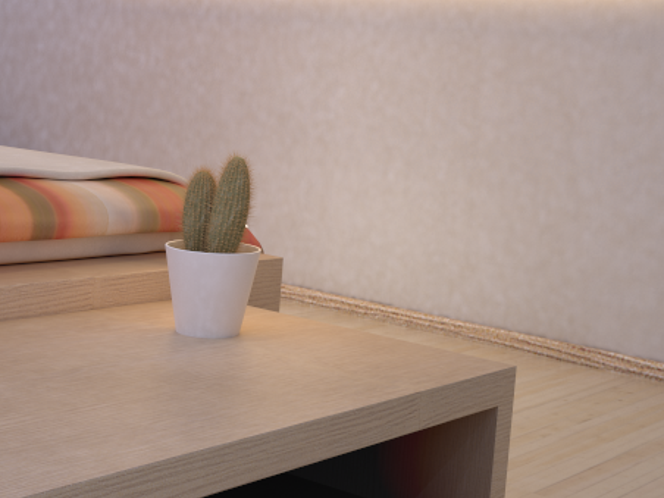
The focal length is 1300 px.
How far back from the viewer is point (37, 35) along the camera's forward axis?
470cm

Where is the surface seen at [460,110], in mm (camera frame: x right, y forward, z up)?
(358, 3605, 385)

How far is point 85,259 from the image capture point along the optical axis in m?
2.28

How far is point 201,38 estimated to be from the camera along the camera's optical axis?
4203 millimetres

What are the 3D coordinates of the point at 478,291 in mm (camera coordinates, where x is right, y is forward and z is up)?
(406, 3604, -118)

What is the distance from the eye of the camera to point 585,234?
338 centimetres

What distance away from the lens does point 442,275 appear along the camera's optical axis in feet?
12.1

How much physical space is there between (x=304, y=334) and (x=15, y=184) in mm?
559

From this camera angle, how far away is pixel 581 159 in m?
3.38

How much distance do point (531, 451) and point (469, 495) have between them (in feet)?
2.17

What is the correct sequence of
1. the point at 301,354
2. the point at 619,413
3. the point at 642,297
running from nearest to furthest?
the point at 301,354
the point at 619,413
the point at 642,297

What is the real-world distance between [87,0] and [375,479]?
291cm

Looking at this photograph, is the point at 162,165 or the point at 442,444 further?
the point at 162,165

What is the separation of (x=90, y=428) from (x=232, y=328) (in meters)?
0.53

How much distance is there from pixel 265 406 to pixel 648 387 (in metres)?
1.81

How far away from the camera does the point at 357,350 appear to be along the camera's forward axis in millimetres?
1954

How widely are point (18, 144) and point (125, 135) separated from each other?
56cm

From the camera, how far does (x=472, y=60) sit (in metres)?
3.57

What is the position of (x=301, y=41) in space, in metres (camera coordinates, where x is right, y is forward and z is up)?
(-0.09, 3.95, 0.63)

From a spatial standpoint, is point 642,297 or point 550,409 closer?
point 550,409

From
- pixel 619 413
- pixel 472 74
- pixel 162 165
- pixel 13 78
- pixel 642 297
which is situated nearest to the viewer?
pixel 619 413

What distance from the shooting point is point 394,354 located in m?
1.94

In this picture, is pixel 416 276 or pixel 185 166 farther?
pixel 185 166
